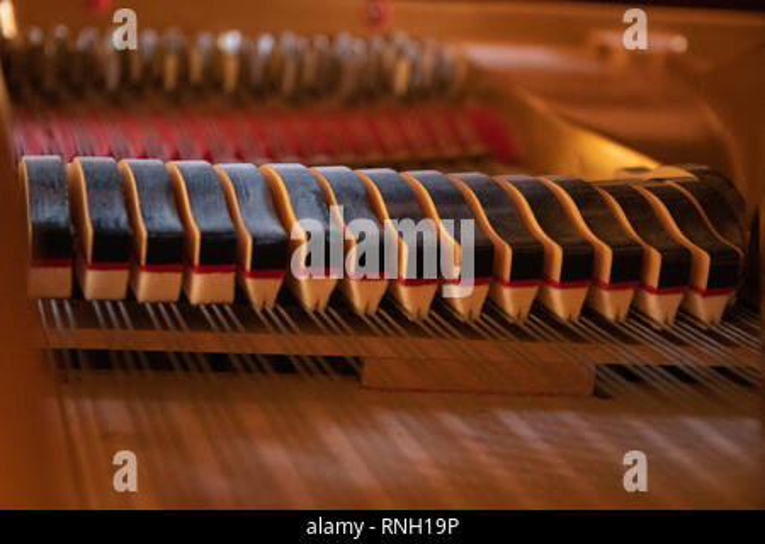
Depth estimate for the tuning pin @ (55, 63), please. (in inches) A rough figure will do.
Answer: 28
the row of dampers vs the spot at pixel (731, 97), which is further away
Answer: spot at pixel (731, 97)
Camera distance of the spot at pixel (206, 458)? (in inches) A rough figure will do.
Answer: 16
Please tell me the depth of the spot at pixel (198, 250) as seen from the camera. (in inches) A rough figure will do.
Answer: 17
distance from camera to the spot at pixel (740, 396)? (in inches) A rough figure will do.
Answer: 18
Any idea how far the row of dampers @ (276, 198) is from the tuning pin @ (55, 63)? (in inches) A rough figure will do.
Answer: 12
